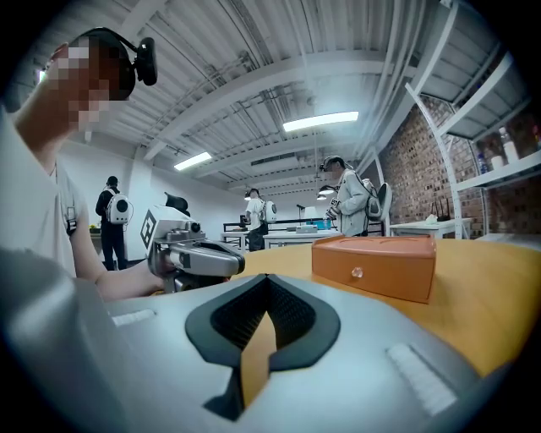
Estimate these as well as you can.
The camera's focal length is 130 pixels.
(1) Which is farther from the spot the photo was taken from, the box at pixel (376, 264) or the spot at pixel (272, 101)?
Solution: the spot at pixel (272, 101)
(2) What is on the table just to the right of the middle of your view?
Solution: It is an orange-brown box with a small round knob on its front.
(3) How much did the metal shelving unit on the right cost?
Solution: Can't tell from a photo.
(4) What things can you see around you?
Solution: People, backpacks, a box, tables, shelves, ceiling lights, a brick wall and grippers.
